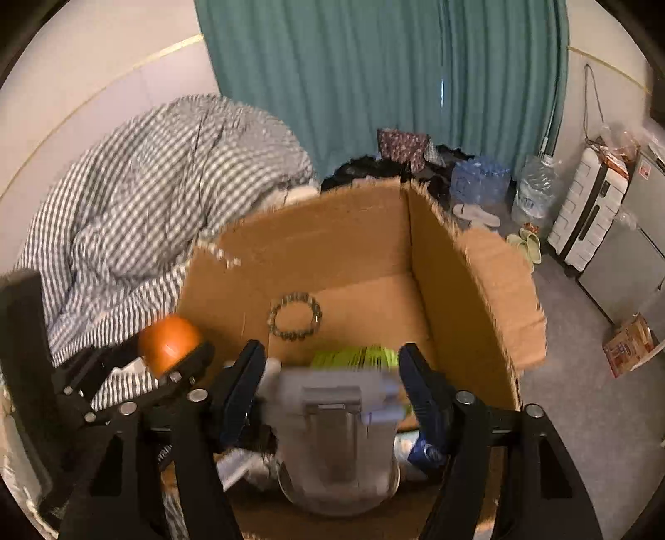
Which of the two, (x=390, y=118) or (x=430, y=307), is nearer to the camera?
(x=430, y=307)

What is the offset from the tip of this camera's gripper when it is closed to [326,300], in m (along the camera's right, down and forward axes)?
(-0.010, -0.007, 0.225)

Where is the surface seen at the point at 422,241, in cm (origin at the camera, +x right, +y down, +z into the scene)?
(9.4, -3.9, 25.4)

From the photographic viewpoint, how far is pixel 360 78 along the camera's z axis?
4.064 ft

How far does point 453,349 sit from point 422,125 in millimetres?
1968

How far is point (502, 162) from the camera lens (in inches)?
56.03

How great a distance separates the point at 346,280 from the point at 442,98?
6.397 ft

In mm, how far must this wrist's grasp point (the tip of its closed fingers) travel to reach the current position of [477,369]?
111

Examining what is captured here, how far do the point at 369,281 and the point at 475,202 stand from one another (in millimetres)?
1354

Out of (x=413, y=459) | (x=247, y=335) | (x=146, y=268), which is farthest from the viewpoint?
(x=146, y=268)

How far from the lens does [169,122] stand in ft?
1.30

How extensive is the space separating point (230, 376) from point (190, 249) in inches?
19.52

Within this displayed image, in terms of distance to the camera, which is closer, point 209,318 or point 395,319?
point 209,318

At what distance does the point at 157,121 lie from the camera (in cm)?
39.3

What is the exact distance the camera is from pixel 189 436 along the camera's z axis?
0.05m

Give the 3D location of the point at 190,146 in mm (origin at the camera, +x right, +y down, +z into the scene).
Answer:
(-287, -268, 410)

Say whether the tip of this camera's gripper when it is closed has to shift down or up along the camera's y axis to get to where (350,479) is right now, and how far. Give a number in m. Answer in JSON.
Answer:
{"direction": "down", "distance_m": 0.062}

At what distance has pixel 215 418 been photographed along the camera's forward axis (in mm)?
65

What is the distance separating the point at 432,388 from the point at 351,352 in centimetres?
18.4

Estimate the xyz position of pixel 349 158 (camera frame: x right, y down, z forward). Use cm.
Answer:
(12.1, -85.2, 168.2)

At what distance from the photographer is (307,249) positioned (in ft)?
0.99

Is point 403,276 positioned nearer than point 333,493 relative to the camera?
No

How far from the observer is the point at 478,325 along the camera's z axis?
15.2cm

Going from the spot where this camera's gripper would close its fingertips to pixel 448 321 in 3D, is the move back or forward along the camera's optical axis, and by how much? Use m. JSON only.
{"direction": "forward", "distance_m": 0.090}

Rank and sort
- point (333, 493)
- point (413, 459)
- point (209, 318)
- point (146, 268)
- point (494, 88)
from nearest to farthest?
point (333, 493) < point (413, 459) < point (209, 318) < point (146, 268) < point (494, 88)

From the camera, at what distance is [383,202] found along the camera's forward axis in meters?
0.26
